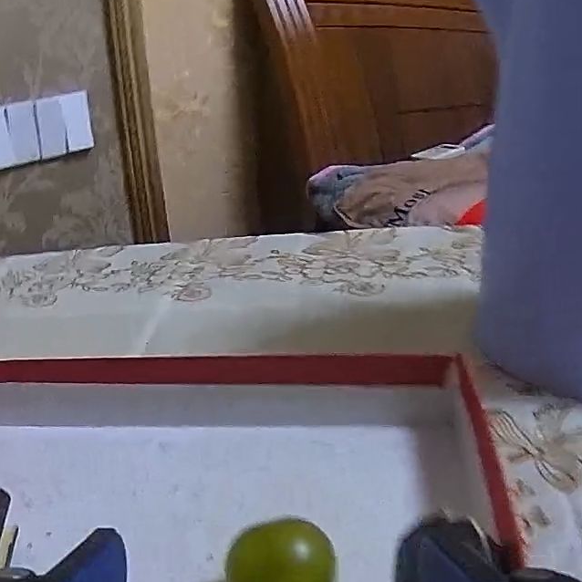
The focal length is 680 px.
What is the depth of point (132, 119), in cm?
101.4
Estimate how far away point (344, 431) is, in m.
0.302
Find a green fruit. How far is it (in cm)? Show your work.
Position in the image: (278, 565)
Edges: (225, 575), (335, 575)
Apparent span = 335 - 225 = 110 px
Real span ≈ 3.3 cm
Depth = focal length × real span / apparent span = 680 × 3.3 / 110 = 20.4 cm
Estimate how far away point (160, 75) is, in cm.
106.3
